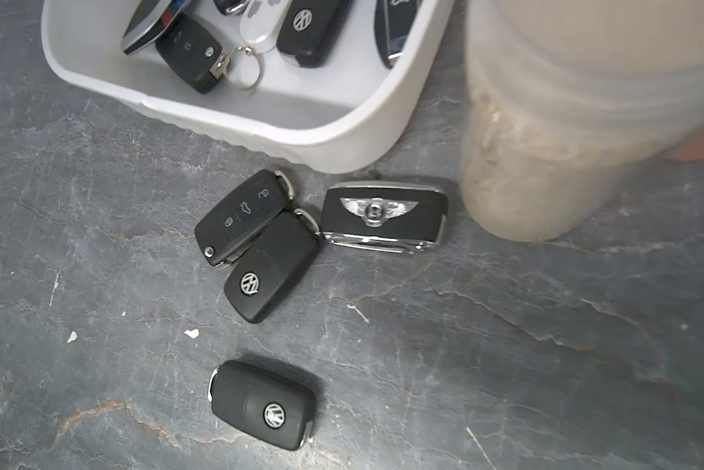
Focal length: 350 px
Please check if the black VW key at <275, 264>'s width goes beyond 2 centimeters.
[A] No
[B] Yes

[B] Yes

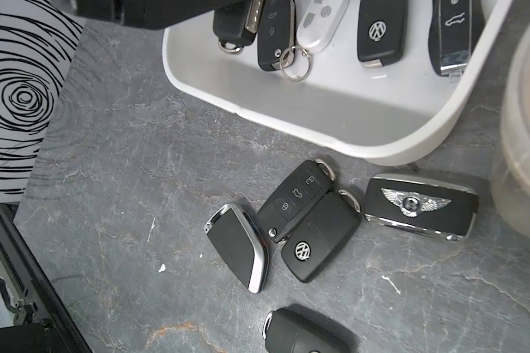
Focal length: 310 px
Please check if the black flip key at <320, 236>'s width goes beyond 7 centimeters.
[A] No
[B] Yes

[A] No

